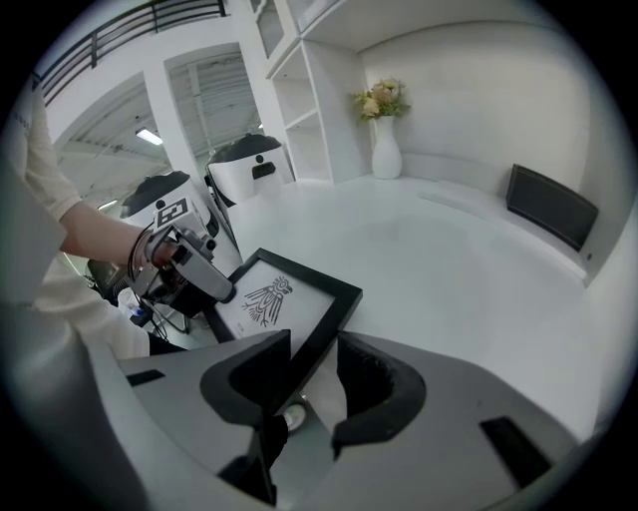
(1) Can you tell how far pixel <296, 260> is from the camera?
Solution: The distance from the camera to pixel <296, 260> is 0.21 metres.
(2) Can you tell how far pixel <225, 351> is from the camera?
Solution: The distance from the camera to pixel <225, 351> is 0.06 metres.
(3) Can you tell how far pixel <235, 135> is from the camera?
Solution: The distance from the camera to pixel <235, 135> is 3.17 metres.
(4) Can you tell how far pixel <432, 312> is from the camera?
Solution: The distance from the camera to pixel <432, 312> is 0.11 metres.
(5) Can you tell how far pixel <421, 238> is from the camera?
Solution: The distance from the camera to pixel <421, 238> is 0.19 metres.
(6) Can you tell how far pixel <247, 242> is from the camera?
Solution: The distance from the camera to pixel <247, 242> is 0.28 metres.
